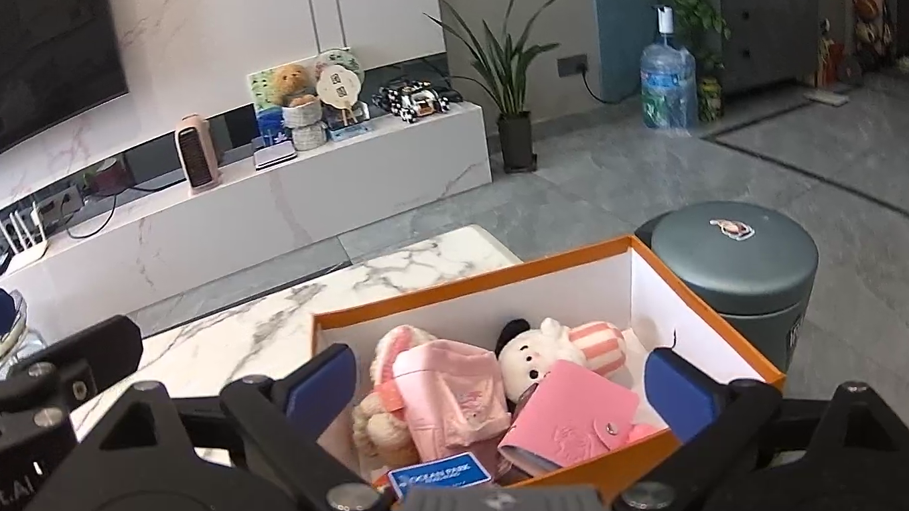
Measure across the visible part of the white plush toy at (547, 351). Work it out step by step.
True size ≈ 10.2 cm
Endpoints: (500, 366), (620, 330)
Size in pixels = √((620 − 500)² + (366 − 330)²) = 125 px
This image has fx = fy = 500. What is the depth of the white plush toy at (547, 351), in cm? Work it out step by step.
Depth = focal length × true size / size in pixels = 500 × 10.2 / 125 = 40.8 cm
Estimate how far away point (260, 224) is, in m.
1.50
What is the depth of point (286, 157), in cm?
153.1
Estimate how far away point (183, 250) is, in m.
1.39
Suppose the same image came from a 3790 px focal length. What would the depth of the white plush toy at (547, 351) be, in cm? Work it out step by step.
Depth = focal length × true size / size in pixels = 3790 × 10.2 / 125 = 309.3 cm
